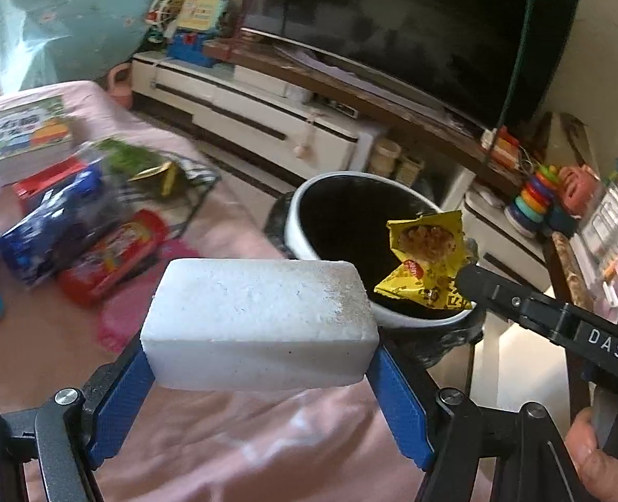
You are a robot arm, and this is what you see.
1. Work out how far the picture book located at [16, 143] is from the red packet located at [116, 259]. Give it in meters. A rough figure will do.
0.22 meters
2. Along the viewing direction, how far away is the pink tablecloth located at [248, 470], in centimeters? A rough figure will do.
14 centimeters
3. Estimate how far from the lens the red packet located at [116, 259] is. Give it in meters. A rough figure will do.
0.19 meters
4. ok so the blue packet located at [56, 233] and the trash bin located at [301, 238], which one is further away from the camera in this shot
The trash bin
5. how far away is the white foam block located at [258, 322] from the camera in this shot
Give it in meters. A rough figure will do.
0.10 meters
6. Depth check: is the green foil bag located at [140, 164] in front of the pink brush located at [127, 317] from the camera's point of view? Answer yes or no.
No
